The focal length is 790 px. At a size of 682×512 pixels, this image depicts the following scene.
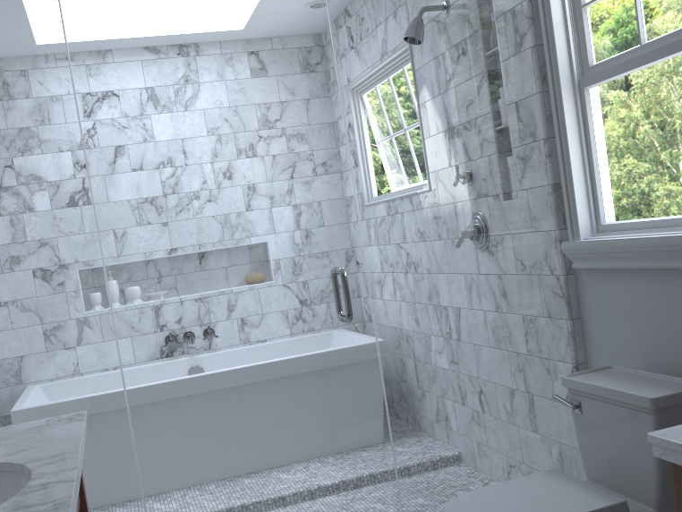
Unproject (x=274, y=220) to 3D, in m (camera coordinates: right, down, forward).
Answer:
(-0.58, -0.30, 6.88)

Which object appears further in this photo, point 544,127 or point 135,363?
point 135,363

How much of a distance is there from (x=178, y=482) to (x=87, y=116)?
3427 millimetres

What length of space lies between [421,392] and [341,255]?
1519mm

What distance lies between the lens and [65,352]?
6218mm

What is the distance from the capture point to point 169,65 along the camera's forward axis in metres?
7.33

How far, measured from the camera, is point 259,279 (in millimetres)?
6626

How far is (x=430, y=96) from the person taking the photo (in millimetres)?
6504

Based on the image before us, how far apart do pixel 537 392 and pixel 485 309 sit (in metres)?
0.69

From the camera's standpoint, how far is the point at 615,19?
1419 centimetres

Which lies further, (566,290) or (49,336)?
(49,336)

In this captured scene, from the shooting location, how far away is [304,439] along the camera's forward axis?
5.57 metres

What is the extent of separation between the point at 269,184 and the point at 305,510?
3.08 m

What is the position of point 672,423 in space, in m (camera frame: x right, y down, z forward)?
(0.88, 0.45, 2.10)

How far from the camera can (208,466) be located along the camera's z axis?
536cm

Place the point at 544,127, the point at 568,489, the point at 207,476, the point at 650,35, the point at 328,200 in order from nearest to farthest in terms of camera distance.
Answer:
the point at 568,489
the point at 544,127
the point at 207,476
the point at 328,200
the point at 650,35

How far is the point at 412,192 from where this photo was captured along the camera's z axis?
6.43 metres

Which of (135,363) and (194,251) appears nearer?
(135,363)

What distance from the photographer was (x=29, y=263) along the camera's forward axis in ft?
21.2

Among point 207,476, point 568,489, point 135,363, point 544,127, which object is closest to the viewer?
point 568,489

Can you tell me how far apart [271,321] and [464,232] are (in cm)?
180

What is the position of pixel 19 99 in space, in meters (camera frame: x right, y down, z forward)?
(-2.82, -1.37, 7.01)

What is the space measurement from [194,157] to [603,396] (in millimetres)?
5279
